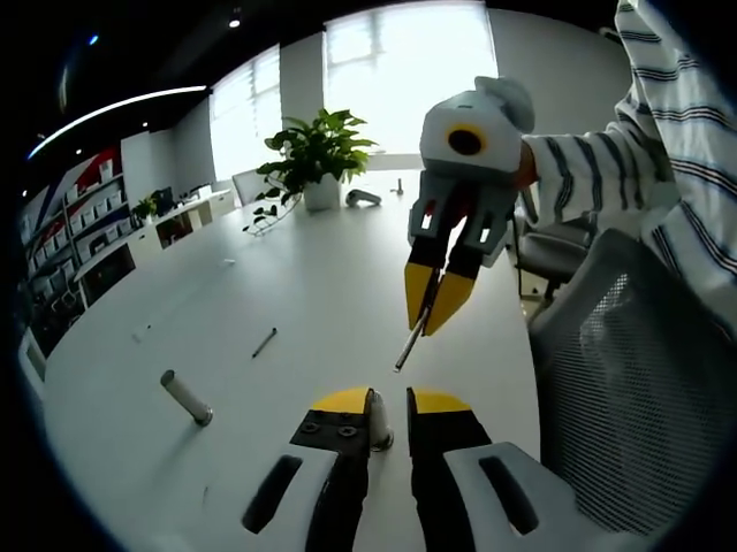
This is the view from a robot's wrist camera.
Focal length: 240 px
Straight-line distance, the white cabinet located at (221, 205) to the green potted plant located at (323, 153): 2.60m.
